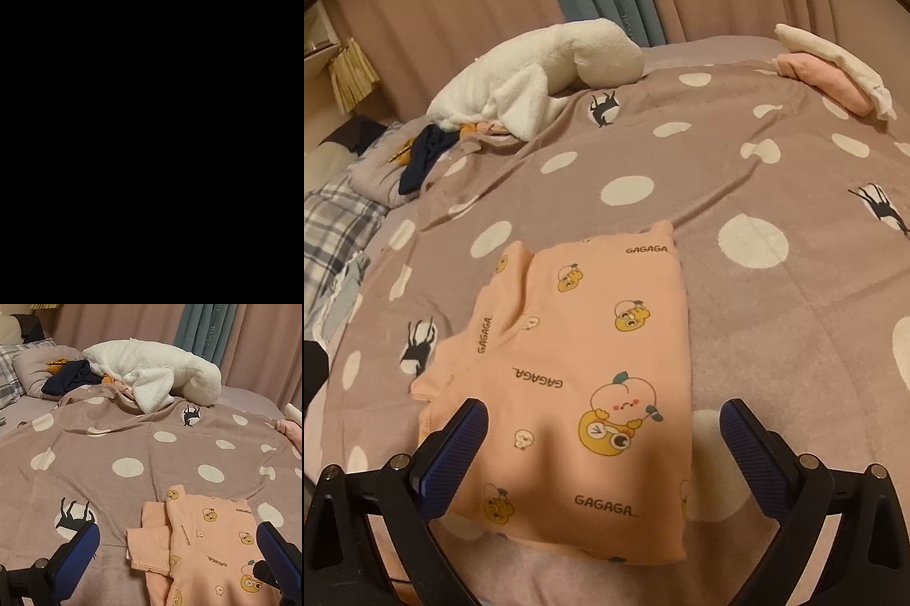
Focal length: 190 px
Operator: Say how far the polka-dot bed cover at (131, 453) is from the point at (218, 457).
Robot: About 235 mm, straight-line.
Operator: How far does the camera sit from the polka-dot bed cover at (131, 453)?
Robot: Roughly 432 mm.
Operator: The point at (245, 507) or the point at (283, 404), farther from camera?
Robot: My answer is the point at (283, 404).
